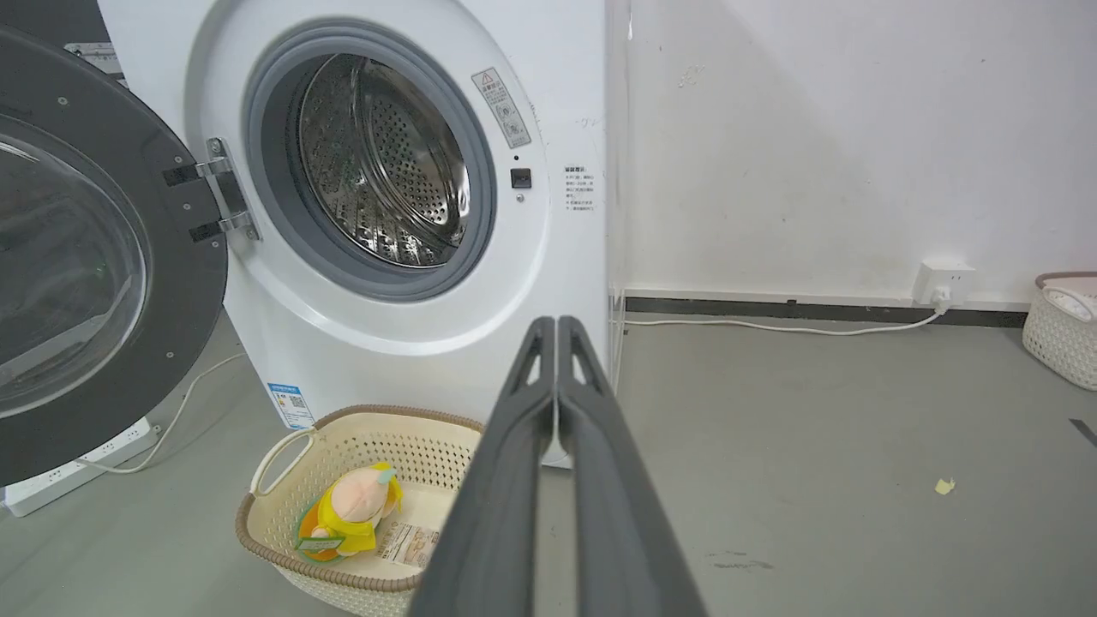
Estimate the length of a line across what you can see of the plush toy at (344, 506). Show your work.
Real size ≈ 8.5 cm
Edge pixels: (326, 490), (375, 535)
Apparent size = √((375 − 326)² + (535 − 490)²) = 67 px
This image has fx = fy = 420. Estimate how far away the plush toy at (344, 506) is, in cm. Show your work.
Depth = focal length × real size ÷ apparent size = 420 × 8.5 ÷ 67 = 53.3 cm
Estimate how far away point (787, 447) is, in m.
0.705
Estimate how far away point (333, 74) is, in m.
0.615
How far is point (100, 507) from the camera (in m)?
0.702
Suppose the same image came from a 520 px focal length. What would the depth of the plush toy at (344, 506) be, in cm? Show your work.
Depth = focal length × real size ÷ apparent size = 520 × 8.5 ÷ 67 = 66.0 cm
